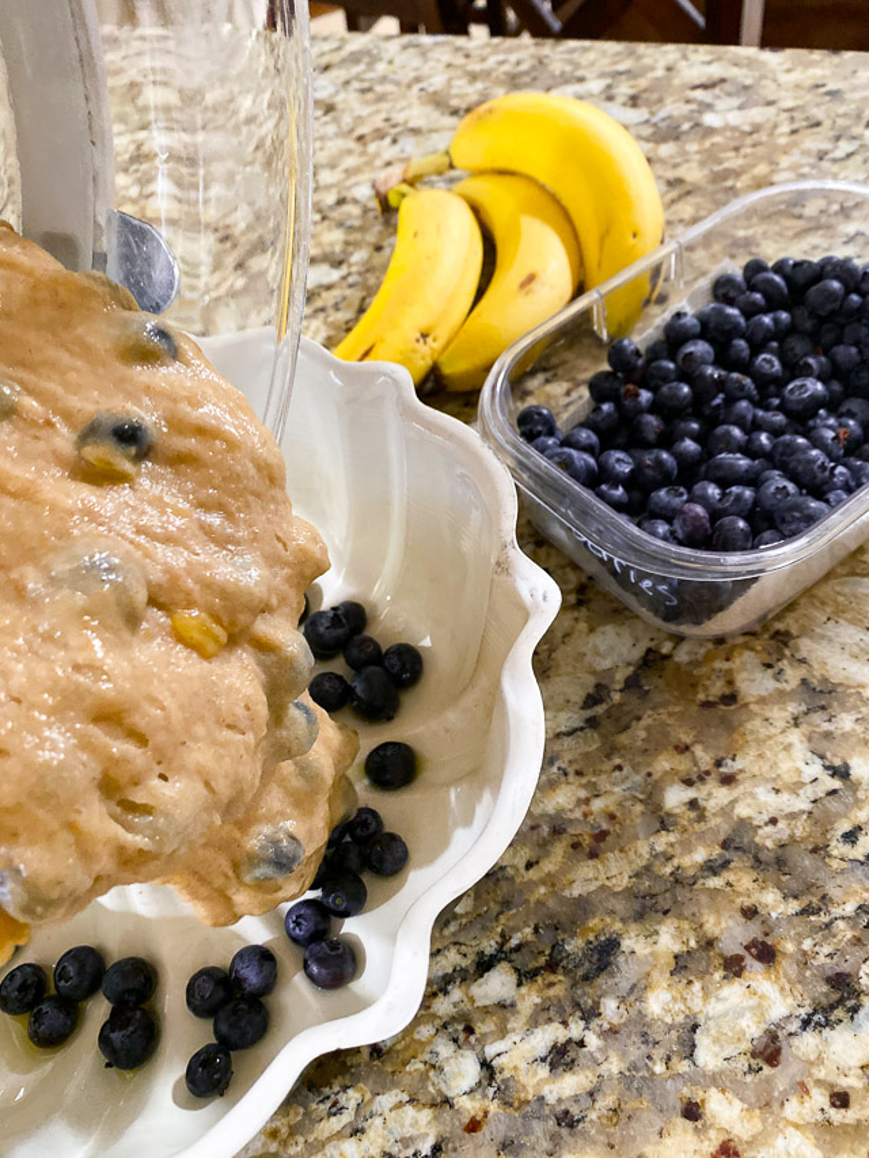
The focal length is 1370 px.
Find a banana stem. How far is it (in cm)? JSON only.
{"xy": [409, 175], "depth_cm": 63.5}
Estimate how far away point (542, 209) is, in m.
0.598
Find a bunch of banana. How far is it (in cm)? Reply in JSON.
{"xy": [531, 223], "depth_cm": 59.3}
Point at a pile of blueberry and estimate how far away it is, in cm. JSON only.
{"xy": [342, 895], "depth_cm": 41.4}
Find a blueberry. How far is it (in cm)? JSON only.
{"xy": [118, 436], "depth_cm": 33.3}
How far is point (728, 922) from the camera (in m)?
0.428
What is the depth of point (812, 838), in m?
0.442
